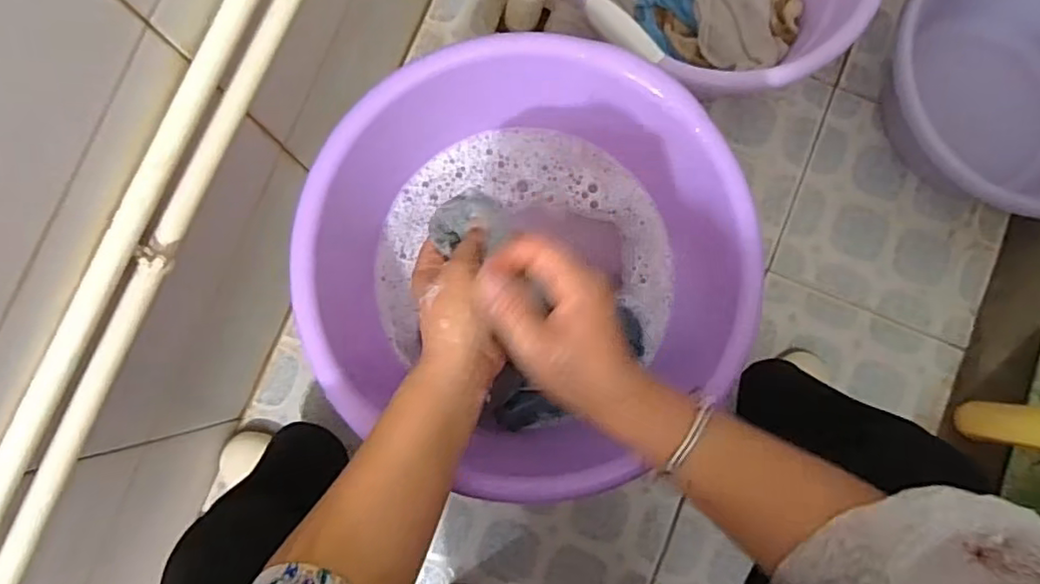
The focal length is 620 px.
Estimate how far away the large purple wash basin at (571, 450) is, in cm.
54.7
